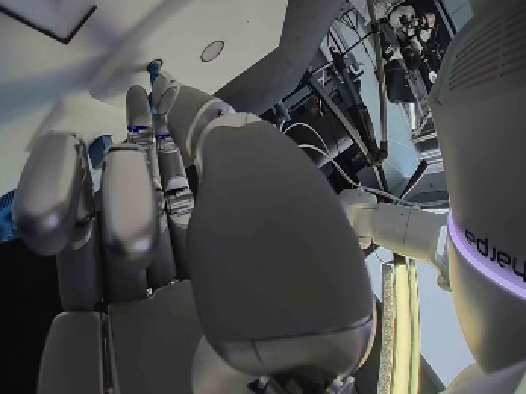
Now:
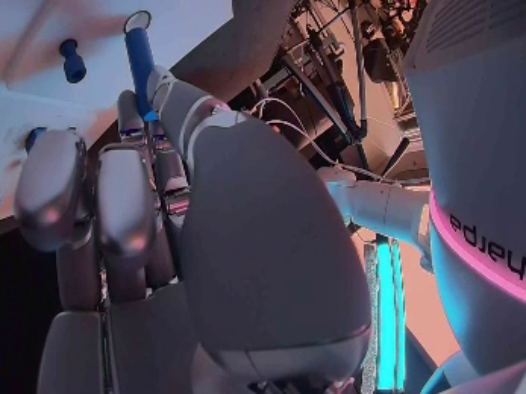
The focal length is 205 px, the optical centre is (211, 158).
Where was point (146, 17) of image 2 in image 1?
[220, 46]
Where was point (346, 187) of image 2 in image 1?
[368, 209]
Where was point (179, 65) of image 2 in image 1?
[226, 88]
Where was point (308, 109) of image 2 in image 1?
[331, 130]
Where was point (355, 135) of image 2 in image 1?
[375, 156]
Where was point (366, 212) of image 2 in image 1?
[386, 234]
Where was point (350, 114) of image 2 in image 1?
[372, 136]
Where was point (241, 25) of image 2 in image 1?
[282, 52]
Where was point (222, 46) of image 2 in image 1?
[263, 70]
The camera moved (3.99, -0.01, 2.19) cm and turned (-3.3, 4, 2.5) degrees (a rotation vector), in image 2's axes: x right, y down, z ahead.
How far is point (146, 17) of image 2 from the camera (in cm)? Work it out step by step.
Same point in image 1: (220, 46)
Lens distortion: too large to triangulate
Depth ≈ 13.3 cm
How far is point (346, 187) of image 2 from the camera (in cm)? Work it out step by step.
Same point in image 1: (368, 209)
Lens distortion: too large to triangulate
Depth ≈ 42.4 cm
